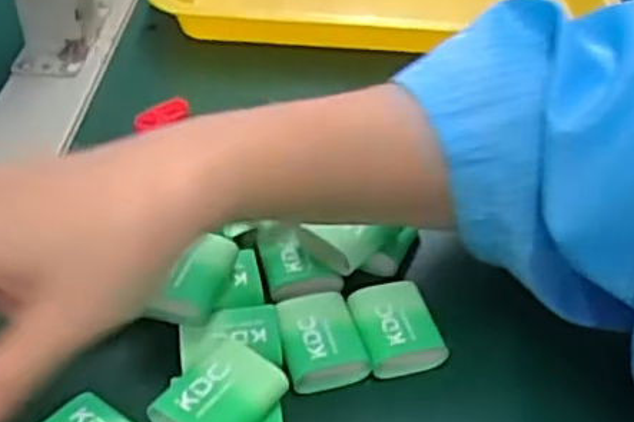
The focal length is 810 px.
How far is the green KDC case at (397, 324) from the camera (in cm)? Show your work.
Edges: (382, 284), (415, 374)
Actual size ≈ 4.4 cm
Size in the image = √((415 - 382)² + (374 - 284)²) = 96 px
Distance from the camera = focal length × actual size / size in the image = 810 × 4.4 / 96 = 37.1 cm
